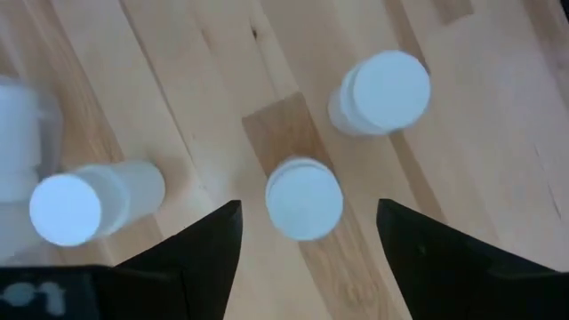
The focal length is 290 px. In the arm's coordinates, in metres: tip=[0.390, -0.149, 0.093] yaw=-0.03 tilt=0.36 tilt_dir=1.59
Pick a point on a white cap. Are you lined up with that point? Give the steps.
White cap: pixel (303, 194)
Going straight down, the gripper lands at: (309, 204)
Offset right in the picture ≈ -0.003 m
Offset up in the picture ≈ 0.005 m
Picture right, in the arm's axes = (cos(yaw), sin(yaw)) = (cos(-0.03), sin(-0.03)) = (1.000, -0.030)
Picture up, in the arm's axes = (-sin(yaw), cos(yaw)) = (0.030, 1.000)
Move = offset right × picture right + offset up × picture up = -0.003 × (1.000, -0.030) + 0.005 × (0.030, 1.000) = (-0.003, 0.005) m
New position = tip + move = (0.390, -0.149) + (-0.003, 0.005) = (0.387, -0.144) m
Distance to move = √((-0.003)² + 0.005²) = 0.006 m
Lined up (within 0.02 m)? 0.006 < 0.02, so yes
